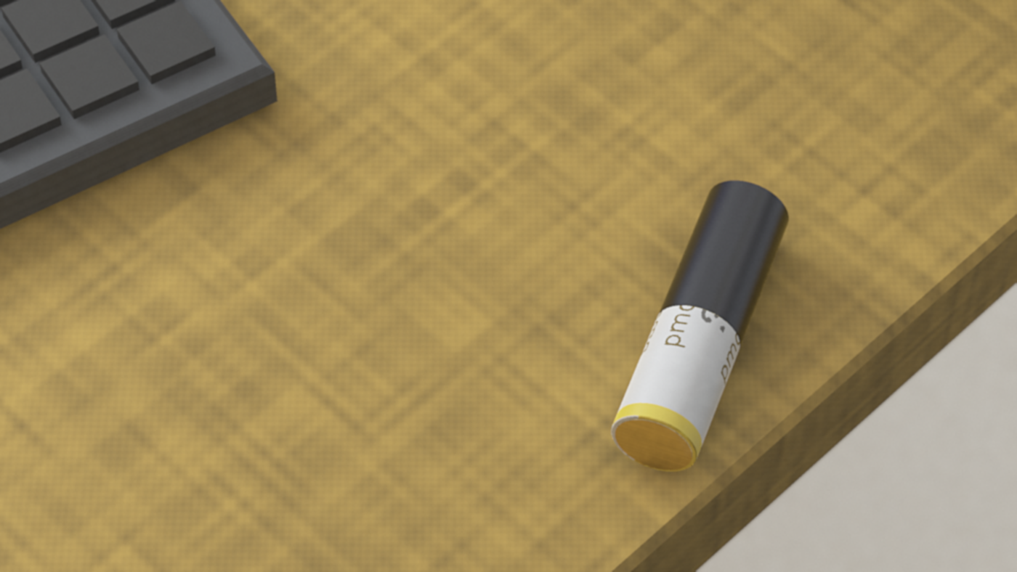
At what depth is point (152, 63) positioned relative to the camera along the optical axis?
2.025 feet

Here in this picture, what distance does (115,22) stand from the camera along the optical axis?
2.054ft

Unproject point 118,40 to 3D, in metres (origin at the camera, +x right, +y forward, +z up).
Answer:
(-0.087, 0.625, 0.055)

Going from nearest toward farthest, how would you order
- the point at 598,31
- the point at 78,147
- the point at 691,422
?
the point at 691,422, the point at 78,147, the point at 598,31

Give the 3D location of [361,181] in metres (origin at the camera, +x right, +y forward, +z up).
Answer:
(-0.032, 0.620, 0.023)

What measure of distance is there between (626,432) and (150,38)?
144 mm

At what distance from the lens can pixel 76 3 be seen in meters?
0.627

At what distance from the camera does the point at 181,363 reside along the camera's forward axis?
591 millimetres

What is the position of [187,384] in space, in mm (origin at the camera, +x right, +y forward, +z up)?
(-67, 587, -21)

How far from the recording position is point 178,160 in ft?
2.043

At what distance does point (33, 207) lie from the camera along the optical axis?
2.000 feet

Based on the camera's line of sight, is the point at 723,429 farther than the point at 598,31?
No

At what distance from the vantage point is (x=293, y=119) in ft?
2.068

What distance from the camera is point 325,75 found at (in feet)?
2.093

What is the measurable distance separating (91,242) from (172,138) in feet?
0.099

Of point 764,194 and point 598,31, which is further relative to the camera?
point 598,31

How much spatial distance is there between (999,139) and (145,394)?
19.8cm

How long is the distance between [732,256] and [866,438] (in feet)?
3.268

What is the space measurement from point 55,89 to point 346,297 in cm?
8.0

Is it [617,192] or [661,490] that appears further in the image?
[617,192]

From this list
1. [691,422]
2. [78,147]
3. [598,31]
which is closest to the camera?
[691,422]

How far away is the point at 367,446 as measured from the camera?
57.9cm

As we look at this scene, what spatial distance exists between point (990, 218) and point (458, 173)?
0.117m
